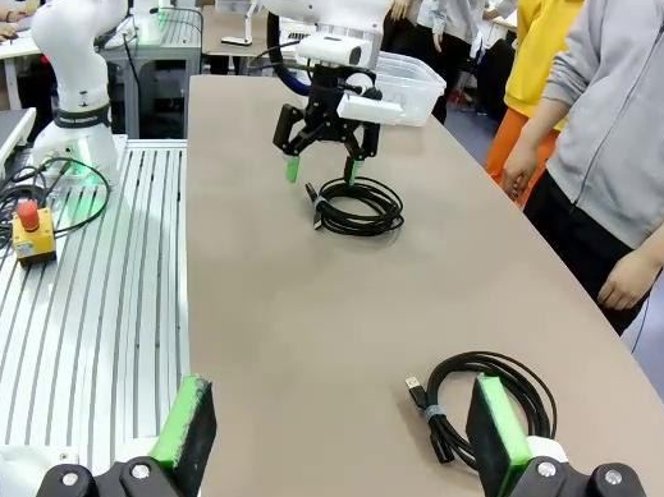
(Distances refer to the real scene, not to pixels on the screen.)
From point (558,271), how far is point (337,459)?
Approximately 49.7 centimetres.
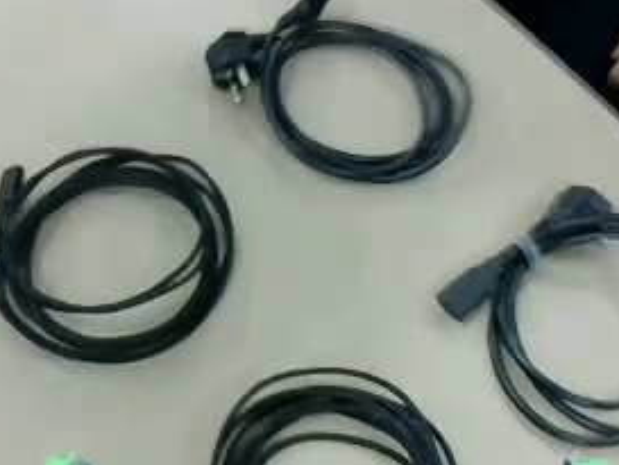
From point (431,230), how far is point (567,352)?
Approximately 12.4 centimetres.
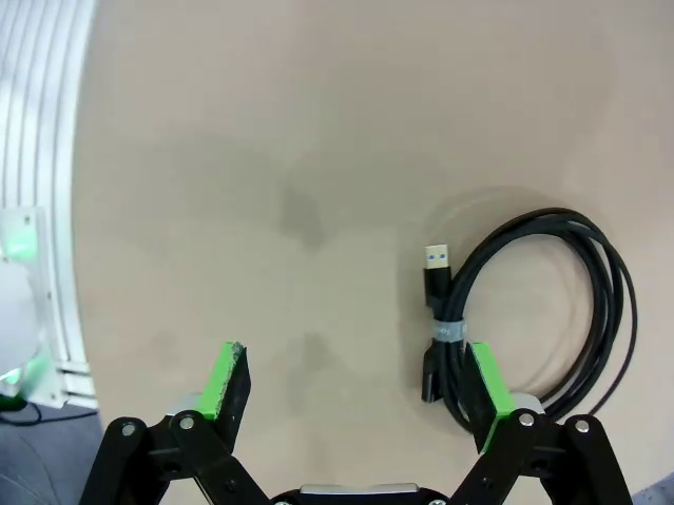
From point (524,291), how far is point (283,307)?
Approximately 15.0 centimetres.
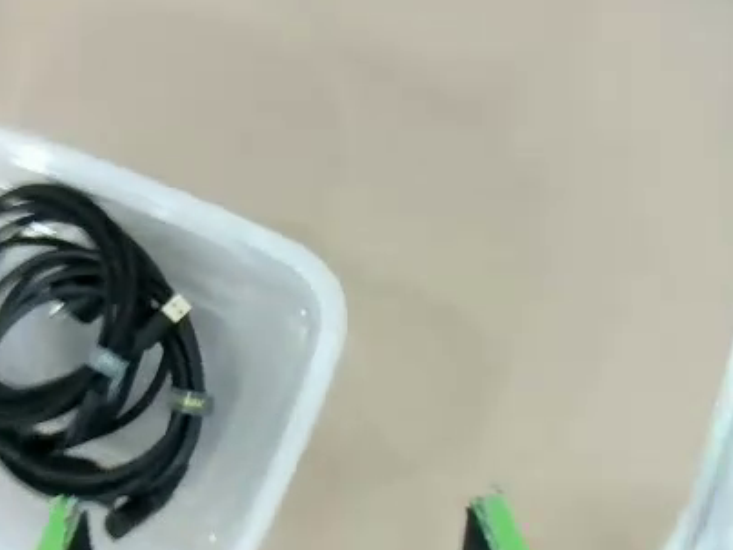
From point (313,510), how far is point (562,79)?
Approximately 30.8 centimetres.
